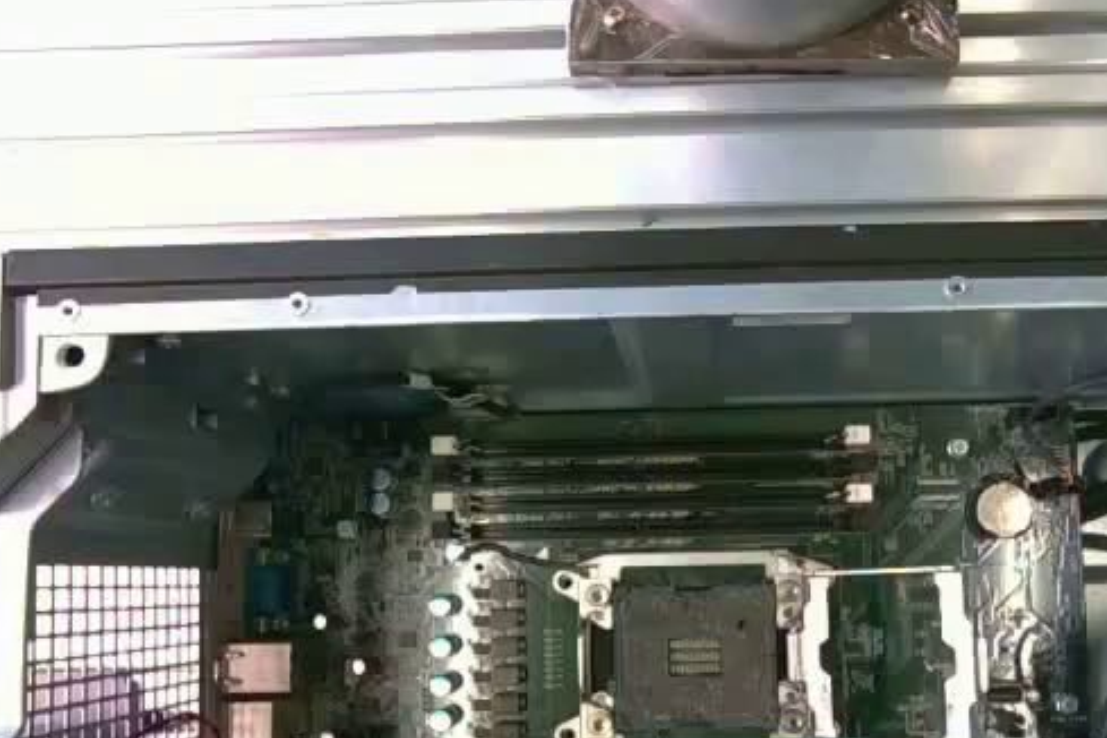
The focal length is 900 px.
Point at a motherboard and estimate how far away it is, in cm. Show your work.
Pixel: (478, 601)
Opposite edges: (218, 669), (1081, 659)
Apparent size = √((1081 − 218)² + (669 − 659)²) = 863 px
Actual size ≈ 30.3 cm
Depth = focal length × actual size / apparent size = 900 × 30.3 / 863 = 31.6 cm
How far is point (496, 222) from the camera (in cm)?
36.5
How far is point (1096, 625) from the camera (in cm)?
33.8
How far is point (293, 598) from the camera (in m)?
0.330
